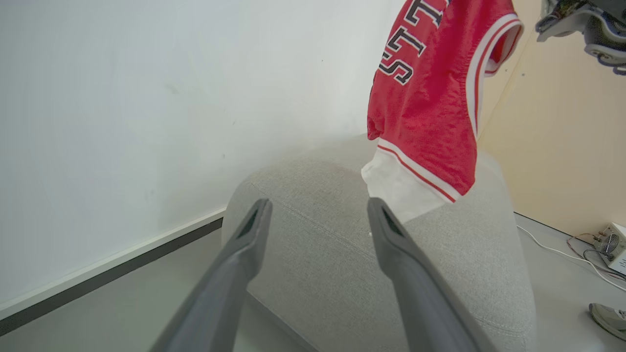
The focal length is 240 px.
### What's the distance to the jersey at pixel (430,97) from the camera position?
Roughly 26 centimeters from the viewpoint.

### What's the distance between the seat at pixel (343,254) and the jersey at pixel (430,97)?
Best guess: 24 centimeters.

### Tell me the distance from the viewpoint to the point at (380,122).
It's about 34 centimeters away.

